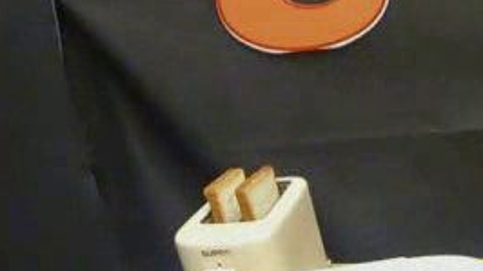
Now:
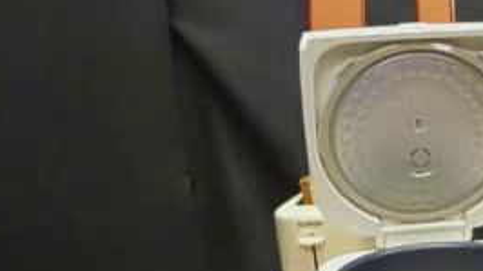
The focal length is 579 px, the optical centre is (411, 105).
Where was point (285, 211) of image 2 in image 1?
[188, 233]
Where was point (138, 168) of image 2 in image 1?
[34, 174]
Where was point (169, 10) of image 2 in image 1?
out of view
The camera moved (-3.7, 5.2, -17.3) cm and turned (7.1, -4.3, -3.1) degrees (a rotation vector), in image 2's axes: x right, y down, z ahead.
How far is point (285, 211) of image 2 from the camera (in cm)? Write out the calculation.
Match in image 1: (188, 233)
Lens distortion: too large to triangulate
Depth by eye: about 70.8 cm
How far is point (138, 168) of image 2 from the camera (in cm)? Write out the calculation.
Match in image 1: (34, 174)
Lens distortion: too large to triangulate
Depth by eye: about 89.8 cm
